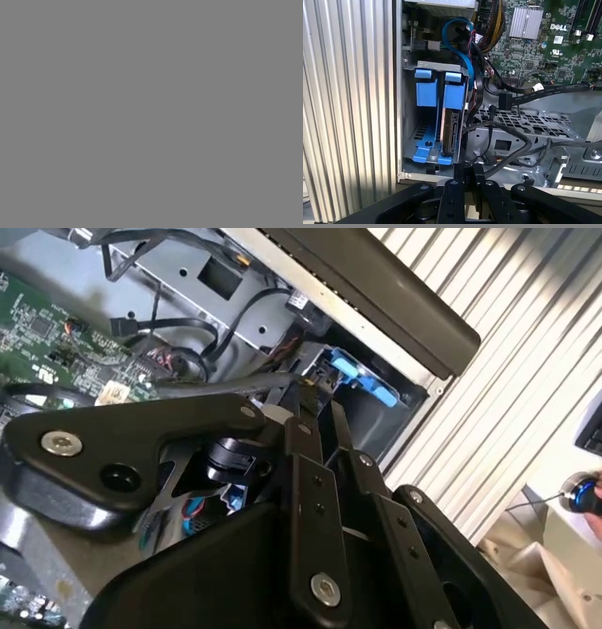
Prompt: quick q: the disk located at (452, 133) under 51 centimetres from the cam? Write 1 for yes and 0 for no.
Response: 1

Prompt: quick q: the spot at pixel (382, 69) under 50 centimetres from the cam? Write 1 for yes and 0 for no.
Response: 1

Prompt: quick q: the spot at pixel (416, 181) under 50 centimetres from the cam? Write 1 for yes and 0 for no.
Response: 1

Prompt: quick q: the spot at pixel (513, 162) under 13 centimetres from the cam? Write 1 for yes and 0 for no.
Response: 0

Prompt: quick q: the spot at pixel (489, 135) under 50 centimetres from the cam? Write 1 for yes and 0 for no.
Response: 1

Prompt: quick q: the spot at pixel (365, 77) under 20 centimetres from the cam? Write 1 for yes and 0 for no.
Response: 0

